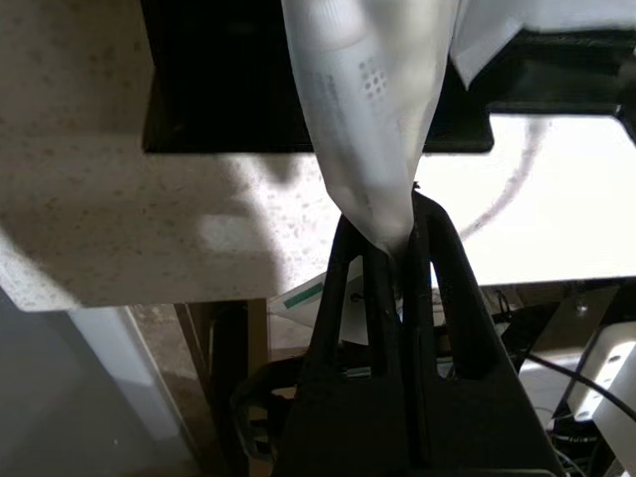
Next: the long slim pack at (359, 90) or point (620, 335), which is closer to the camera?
long slim pack at (359, 90)

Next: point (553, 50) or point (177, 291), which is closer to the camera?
point (553, 50)

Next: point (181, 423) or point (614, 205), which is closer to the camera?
point (614, 205)

